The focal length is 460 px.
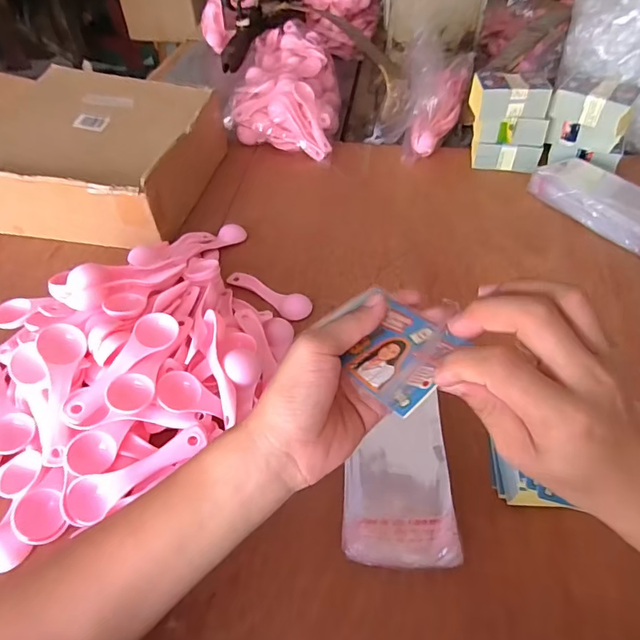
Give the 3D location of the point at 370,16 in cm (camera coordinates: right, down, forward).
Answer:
(12.5, -74.2, 114.9)

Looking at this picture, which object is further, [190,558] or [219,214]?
[219,214]

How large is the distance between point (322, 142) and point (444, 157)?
0.659ft

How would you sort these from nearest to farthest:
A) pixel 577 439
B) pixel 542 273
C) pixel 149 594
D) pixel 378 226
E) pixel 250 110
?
1. pixel 577 439
2. pixel 149 594
3. pixel 542 273
4. pixel 378 226
5. pixel 250 110

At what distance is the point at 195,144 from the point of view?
2.137 feet

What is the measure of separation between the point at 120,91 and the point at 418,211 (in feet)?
1.568

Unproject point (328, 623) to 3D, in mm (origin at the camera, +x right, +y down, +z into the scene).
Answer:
(6, 216, 322)

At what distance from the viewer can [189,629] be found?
12.70 inches

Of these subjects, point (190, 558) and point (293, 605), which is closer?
point (190, 558)

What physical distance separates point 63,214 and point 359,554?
1.775 feet

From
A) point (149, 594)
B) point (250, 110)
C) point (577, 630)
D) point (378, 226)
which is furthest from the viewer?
point (250, 110)

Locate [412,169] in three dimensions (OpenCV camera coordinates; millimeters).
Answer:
(146, -237, 732)

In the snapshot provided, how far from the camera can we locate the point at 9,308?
479 millimetres

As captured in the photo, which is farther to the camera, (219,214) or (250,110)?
(250,110)

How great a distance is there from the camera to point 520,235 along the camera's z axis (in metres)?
0.612

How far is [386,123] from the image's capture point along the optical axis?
0.781 metres

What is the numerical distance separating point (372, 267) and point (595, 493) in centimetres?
39.1

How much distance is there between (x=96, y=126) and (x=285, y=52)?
39.6 cm

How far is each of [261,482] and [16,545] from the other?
0.229 m

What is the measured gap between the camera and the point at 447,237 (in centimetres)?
61.7

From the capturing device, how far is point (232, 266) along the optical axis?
22.98 inches

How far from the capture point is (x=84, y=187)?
54.4 centimetres

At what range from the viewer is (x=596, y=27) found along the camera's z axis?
0.645 m
